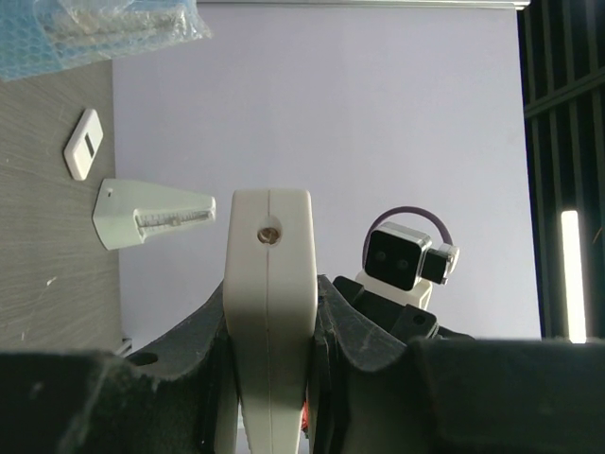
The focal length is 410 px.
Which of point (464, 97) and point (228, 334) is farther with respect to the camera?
point (464, 97)

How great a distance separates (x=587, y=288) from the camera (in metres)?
2.284

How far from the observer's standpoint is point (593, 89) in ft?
7.389

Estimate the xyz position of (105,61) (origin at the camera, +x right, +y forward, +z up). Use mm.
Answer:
(-383, 774, 320)

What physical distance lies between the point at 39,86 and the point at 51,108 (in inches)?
1.47

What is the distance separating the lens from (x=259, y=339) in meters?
0.092

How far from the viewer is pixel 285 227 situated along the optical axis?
96 mm

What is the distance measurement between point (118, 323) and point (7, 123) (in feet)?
1.503

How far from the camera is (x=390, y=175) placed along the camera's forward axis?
924mm

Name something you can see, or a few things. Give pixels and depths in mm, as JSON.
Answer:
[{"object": "remote control", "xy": [269, 237], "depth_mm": 97}]

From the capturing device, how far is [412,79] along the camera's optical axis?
3.076 ft

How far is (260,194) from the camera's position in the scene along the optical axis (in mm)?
102

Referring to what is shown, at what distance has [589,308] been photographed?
2.290m

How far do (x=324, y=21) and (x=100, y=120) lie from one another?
1.732ft

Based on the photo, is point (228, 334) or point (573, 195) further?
point (573, 195)

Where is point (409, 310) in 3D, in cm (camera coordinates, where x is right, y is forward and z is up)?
(7.2, 27.7, -5.6)

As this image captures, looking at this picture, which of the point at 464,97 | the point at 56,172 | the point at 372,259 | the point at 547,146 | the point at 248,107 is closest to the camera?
the point at 372,259

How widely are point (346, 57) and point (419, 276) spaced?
0.734 m
